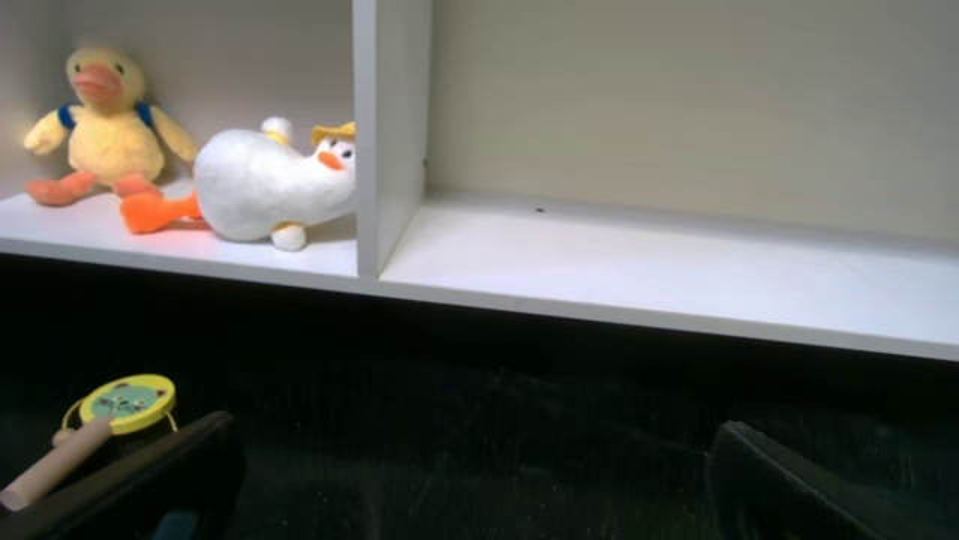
- Is the wooden rattle drum rightward of where the gripper currently is?
1: No
2: Yes
- 1
- What lateral correction lines the TCP up with the yellow plush duck?
1: left: 12.2 in
2: right: 12.2 in
- 1
- I need the approach-axis distance from the fingertips to the wooden rattle drum.
1: 4.8 in
2: 10.4 in
- 1
- The yellow plush duck: how far in front of the fingers, along the direction the hand points?
1: 11.8 in
2: 18.9 in
- 1
